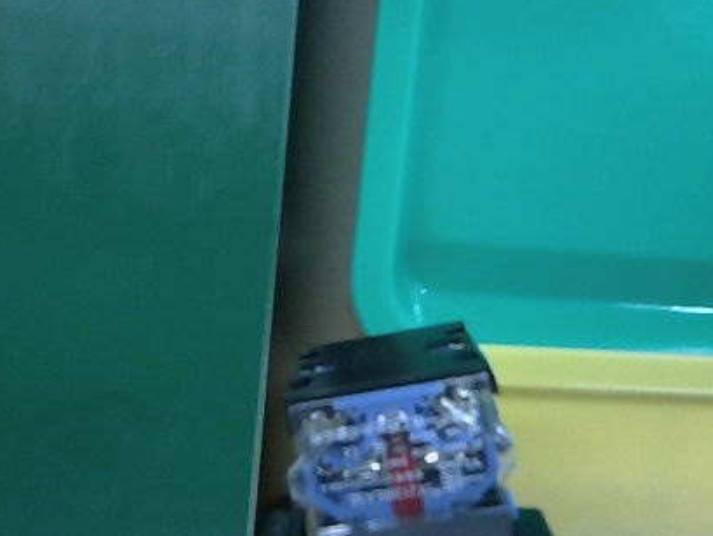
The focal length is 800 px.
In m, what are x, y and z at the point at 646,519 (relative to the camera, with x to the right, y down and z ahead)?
(0.114, 0.099, 0.317)

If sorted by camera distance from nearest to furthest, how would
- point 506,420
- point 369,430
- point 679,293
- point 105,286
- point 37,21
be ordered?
point 369,430 → point 37,21 → point 105,286 → point 506,420 → point 679,293

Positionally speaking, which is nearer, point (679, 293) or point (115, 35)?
point (115, 35)

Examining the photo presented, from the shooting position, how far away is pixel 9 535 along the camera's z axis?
0.286 meters

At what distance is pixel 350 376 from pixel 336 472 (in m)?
0.018

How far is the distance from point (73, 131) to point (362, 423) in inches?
6.44

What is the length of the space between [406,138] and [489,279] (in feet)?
0.210

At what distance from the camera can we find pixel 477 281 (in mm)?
305

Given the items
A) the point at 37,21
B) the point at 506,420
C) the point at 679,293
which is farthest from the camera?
the point at 679,293

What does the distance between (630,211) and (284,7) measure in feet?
0.503

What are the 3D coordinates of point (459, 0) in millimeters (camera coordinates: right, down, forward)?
(37, -95, 285)

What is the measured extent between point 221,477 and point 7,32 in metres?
0.165

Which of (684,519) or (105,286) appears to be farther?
(684,519)

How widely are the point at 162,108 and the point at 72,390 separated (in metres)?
0.101

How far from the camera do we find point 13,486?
28.1cm

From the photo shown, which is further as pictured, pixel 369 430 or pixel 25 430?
pixel 25 430

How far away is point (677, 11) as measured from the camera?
299 mm

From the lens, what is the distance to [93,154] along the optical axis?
25.7 centimetres

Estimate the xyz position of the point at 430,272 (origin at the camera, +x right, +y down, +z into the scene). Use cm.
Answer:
(2.8, 0.2, 30.1)

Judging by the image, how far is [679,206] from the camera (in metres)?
0.314

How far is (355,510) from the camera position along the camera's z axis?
0.132 meters

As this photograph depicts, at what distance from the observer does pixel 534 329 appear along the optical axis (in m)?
0.305

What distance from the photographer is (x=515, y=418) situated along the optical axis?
30.0cm
